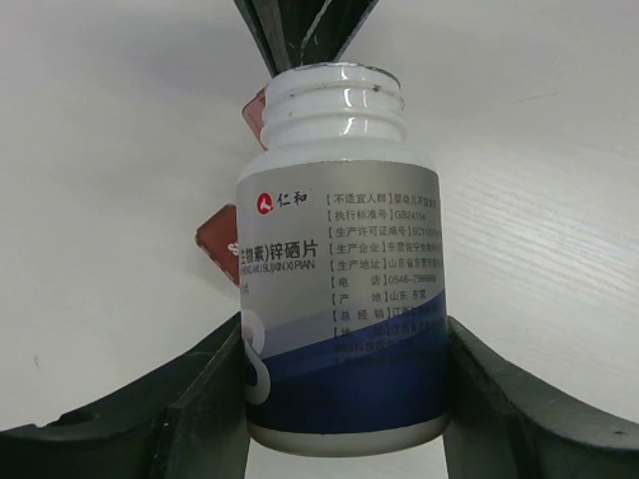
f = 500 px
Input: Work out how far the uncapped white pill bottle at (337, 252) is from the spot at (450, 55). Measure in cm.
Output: ~25cm
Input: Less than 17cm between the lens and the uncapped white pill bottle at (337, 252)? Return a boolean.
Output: true
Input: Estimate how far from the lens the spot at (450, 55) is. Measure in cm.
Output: Estimated at 31cm.
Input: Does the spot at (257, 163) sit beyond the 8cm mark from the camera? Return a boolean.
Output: true
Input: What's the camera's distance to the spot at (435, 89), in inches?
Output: That's 12in.
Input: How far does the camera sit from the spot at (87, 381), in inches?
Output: Estimated at 11in.
